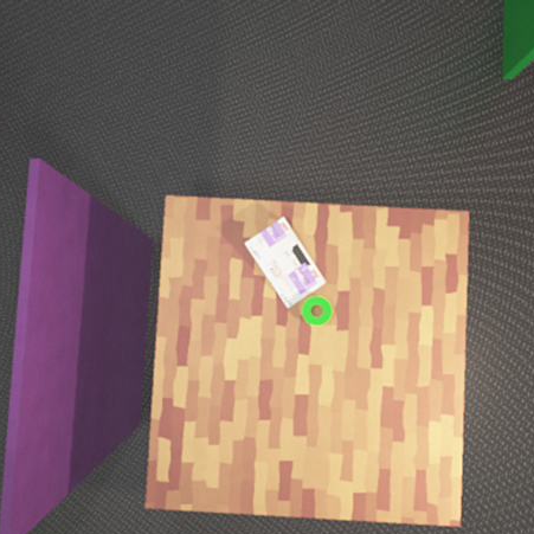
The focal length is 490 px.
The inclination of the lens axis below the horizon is 84°.
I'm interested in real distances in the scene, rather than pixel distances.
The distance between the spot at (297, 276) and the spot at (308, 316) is 9.9 centimetres.
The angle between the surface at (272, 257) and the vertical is 80°.
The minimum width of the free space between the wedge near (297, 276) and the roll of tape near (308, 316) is 0.9 centimetres.
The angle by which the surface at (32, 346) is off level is 90°.
